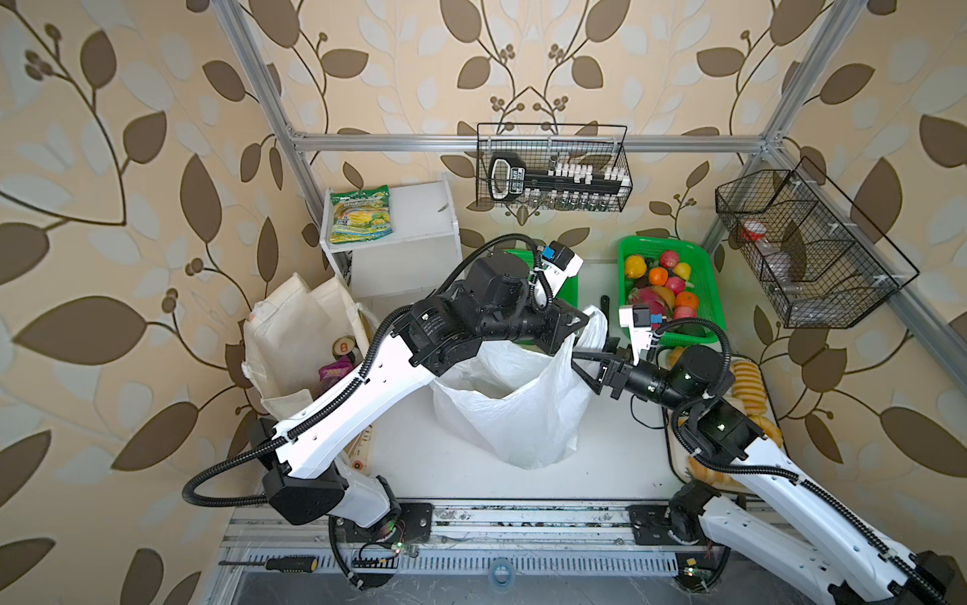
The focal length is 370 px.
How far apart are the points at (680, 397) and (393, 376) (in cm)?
40.1
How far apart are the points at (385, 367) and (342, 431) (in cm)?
8.1
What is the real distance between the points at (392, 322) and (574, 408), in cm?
38.3
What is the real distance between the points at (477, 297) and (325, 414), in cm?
20.6
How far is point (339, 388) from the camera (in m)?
0.418
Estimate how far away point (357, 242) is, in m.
0.807
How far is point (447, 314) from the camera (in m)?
0.440
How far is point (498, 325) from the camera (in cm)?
47.5
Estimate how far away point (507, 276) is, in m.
0.425
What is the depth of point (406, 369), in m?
0.406
